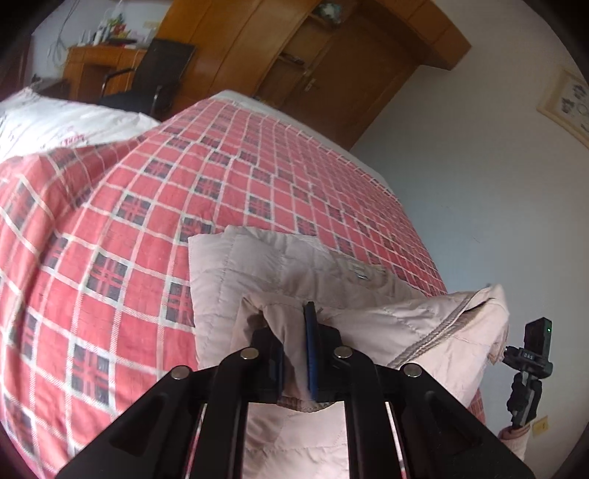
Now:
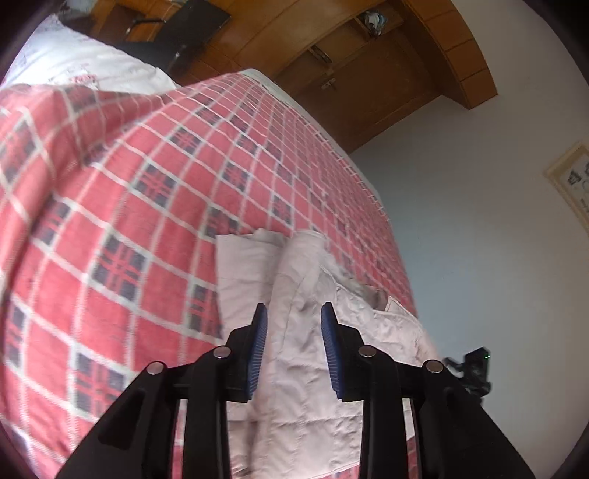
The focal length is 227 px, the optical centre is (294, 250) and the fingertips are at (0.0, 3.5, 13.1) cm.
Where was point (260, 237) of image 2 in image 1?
[227, 231]
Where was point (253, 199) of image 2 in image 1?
[227, 204]
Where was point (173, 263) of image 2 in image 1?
[151, 267]
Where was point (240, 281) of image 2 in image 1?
[204, 271]
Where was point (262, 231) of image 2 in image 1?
[230, 227]
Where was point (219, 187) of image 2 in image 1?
[192, 199]
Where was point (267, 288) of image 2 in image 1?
[230, 274]
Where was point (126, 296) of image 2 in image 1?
[112, 297]
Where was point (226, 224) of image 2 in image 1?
[200, 229]
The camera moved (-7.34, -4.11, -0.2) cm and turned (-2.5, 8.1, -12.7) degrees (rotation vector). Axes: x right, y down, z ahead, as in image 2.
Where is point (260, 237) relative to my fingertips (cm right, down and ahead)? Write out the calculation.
Match in image 1: (227, 231)
Lens distortion: small
Corrected for the turn = (227, 231) rotated by (2.5, -8.1, 12.7) degrees = (198, 201)
Disparity in x = 198 − 260 = -62 px
Pixels from centre = 198 − 294 = -96 px
Depth = (focal length × move right − pixels from centre × move ahead) / disparity = (227 × (-7.34) − (-96) × (-0.2)) / (-62) = (-1666.18 − 19.2) / (-62) = -1685.38 / (-62) = 27.2 cm
Right of the camera = (x − centre x) × depth / focal length = (260 − 294) × 27.2 / 227 = -4.1 cm
Down from the camera = (y − centre y) × depth / focal length = (237 − 250) × 27.2 / 227 = -1.6 cm
Offset = (right, down, depth) − fingertips = (-4.1, -1.6, 27.2) − (0.0, 3.5, 13.1) = (-4.1, -5.1, 14.1) cm
Would the fingertips close on that exact spot? no
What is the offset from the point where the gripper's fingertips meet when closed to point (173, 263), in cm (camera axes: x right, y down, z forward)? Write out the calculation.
Match in image 1: (151, 267)
Lens distortion: too large to triangulate
Estimated depth ≈ 19.4 cm
Right of the camera ≈ -11.5 cm
Down from the camera ≈ 1.2 cm
Offset = (right, down, depth) − fingertips = (-11.5, 1.2, 19.4) − (0.0, 3.5, 13.1) = (-11.5, -2.3, 6.3) cm
Would the fingertips close on that exact spot? no
